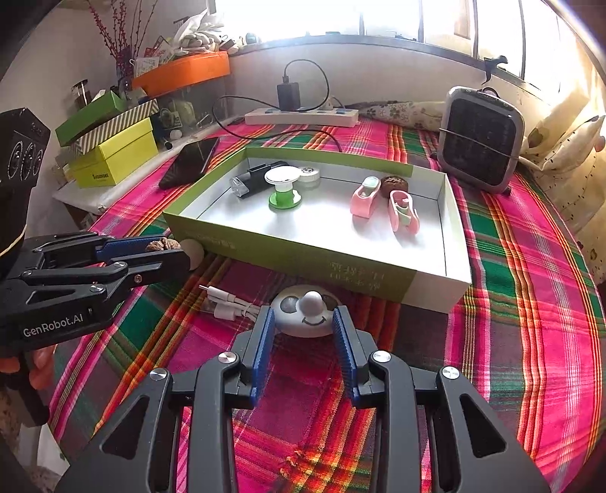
Between the surface at column 277, row 140 and the surface at column 197, row 272, which is nearer the lens?
Answer: The surface at column 197, row 272.
Is the gap between the camera and the surface at column 449, row 150 smaller than 100 millimeters? Write 1 for yes and 0 for no.
Answer: 0
Does the surface at column 278, row 163 appear deeper in the image than the surface at column 390, row 74? Write 1 for yes and 0 for no.
Answer: 0
Does the surface at column 340, row 298 appear closer to the camera than the surface at column 235, row 367 in this picture? Write 1 for yes and 0 for no.
Answer: 0
how far apart the surface at column 390, row 74 and the surface at column 277, row 140
(in millimeters)
Answer: 334 millimeters.
